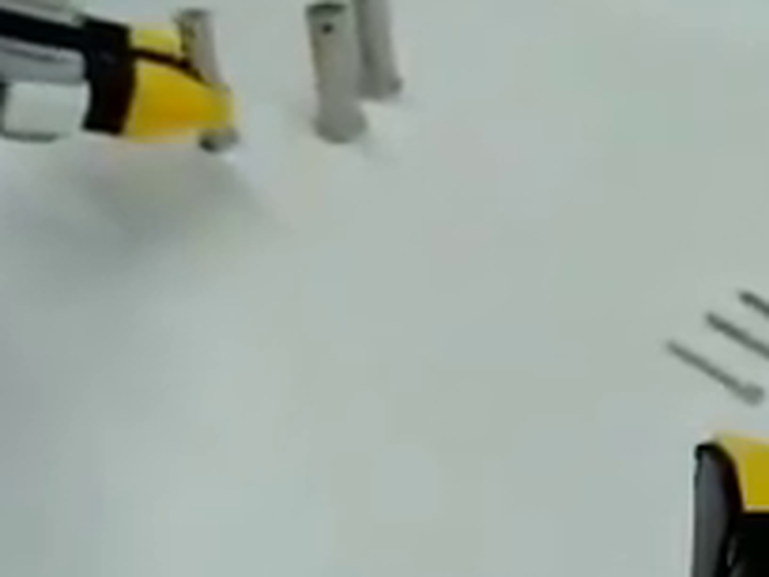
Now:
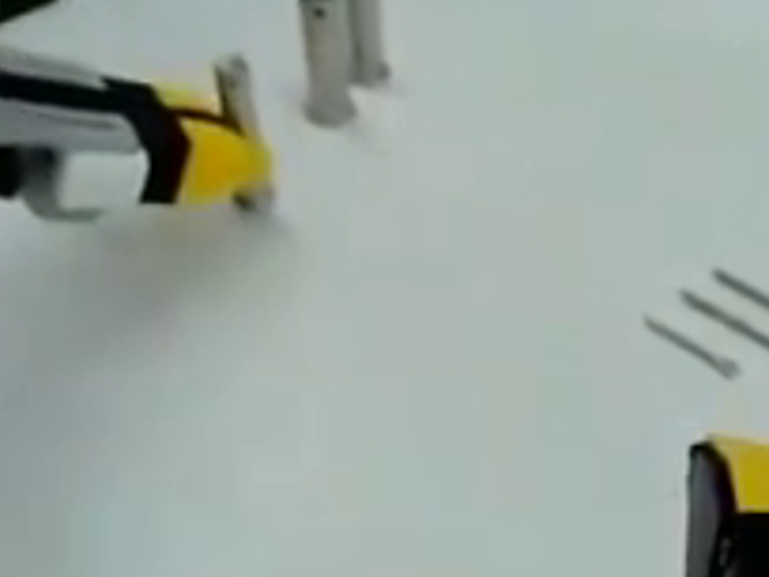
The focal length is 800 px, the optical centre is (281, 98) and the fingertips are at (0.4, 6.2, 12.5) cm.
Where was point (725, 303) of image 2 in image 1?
[751, 326]
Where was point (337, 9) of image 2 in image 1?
[346, 21]
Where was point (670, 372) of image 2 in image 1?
[693, 395]
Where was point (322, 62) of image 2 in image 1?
[331, 76]
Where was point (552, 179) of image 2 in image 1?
[567, 191]
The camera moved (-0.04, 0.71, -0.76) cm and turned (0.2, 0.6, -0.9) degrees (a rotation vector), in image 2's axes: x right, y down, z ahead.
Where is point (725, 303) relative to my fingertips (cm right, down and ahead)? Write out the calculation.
In image 1: (751, 326)
Lens distortion: too large to triangulate
Depth by eye ≈ 24.9 cm
Right of the camera ≈ 15.9 cm
Down from the camera ≈ 7.4 cm
Offset = (right, down, depth) - fingertips = (15.9, 7.4, 24.9) - (0.4, 6.2, 12.5) = (15.5, 1.2, 12.4) cm
Is that point where the fingertips would close? no
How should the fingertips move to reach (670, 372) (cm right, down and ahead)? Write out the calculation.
In image 1: (693, 395)
Lens distortion: too large to triangulate
Depth by eye ≈ 22.8 cm
Right of the camera ≈ 12.7 cm
Down from the camera ≈ 9.0 cm
Offset = (right, down, depth) - fingertips = (12.7, 9.0, 22.8) - (0.4, 6.2, 12.5) = (12.3, 2.8, 10.3) cm
Is that point where the fingertips would close? no
